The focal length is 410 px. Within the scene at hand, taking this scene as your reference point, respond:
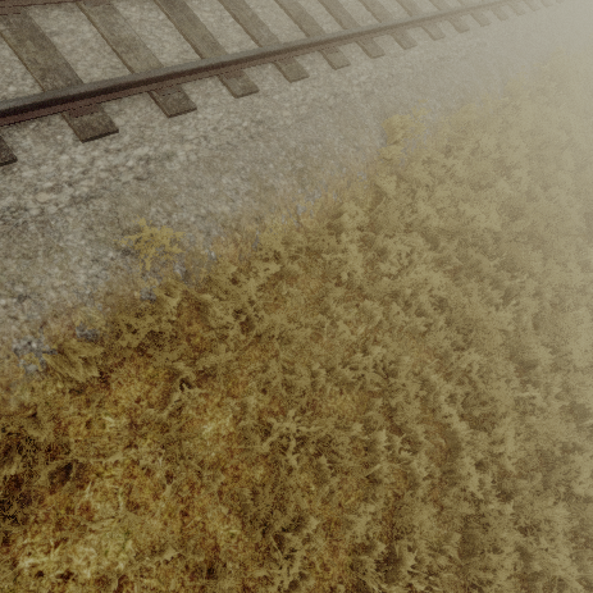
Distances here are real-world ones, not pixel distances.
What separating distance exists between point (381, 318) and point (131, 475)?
11.6ft

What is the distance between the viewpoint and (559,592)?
5.23 m

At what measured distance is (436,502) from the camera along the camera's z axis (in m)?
5.11

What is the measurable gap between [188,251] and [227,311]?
0.82 metres

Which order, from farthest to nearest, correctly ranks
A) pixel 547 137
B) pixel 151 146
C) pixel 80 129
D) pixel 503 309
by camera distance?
1. pixel 547 137
2. pixel 503 309
3. pixel 151 146
4. pixel 80 129

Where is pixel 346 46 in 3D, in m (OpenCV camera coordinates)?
(0.89, -4.45, 7.15)

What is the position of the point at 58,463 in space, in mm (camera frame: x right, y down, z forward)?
(-2026, 1408, 3527)

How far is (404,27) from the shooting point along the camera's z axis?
8.13 m

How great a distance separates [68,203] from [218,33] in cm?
361

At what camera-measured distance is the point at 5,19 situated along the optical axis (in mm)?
4496

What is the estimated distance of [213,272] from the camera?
4.89 meters

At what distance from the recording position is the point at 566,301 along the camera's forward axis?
297 inches

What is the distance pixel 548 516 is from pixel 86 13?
852 cm

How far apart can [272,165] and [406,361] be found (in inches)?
124

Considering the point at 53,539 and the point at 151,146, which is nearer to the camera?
the point at 53,539

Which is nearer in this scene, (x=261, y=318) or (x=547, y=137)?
(x=261, y=318)

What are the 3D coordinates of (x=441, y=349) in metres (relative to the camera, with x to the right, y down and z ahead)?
(2.06, 0.74, 5.88)

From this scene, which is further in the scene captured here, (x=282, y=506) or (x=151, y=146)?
(x=151, y=146)

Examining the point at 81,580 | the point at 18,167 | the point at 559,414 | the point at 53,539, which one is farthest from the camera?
the point at 559,414

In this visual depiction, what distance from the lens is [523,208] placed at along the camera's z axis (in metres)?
7.70

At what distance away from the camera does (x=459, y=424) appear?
5328mm

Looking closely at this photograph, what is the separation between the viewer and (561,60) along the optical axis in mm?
11616

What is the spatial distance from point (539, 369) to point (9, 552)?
6875 mm
